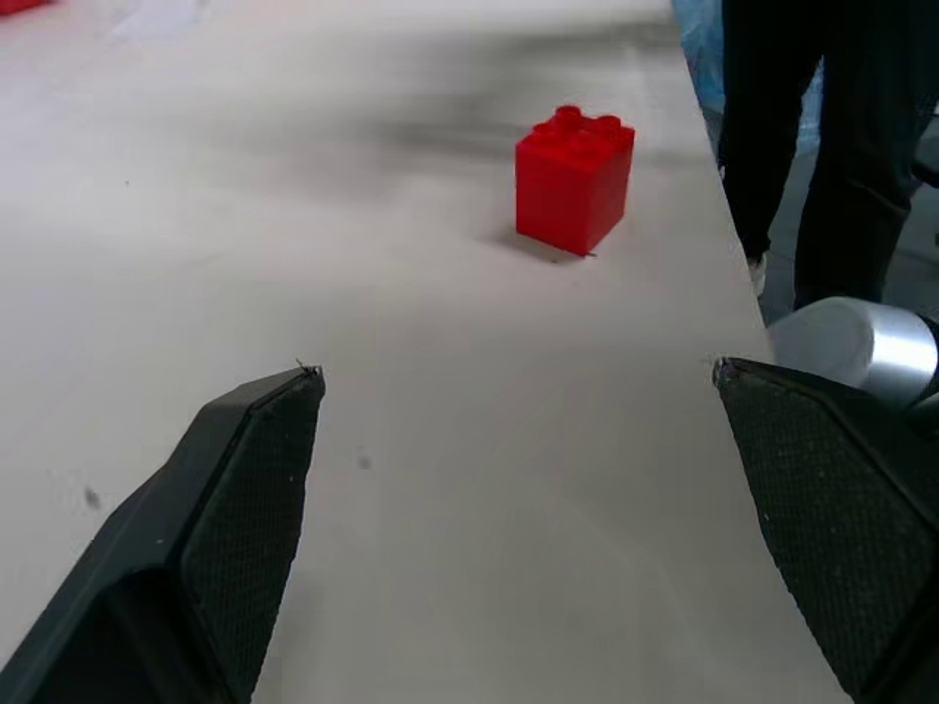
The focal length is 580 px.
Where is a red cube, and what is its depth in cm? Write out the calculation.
Location: (575, 157)
Endpoints: (560, 248), (580, 110)
Size in pixels = √((580 − 560)² + (248 − 110)²) = 139 px
Physical size ≈ 5.0 cm
Depth = focal length × physical size ÷ size in pixels = 580 × 5.0 ÷ 139 = 20.9 cm
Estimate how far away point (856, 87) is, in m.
0.855
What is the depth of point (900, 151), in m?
0.869
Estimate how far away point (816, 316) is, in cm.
34.9
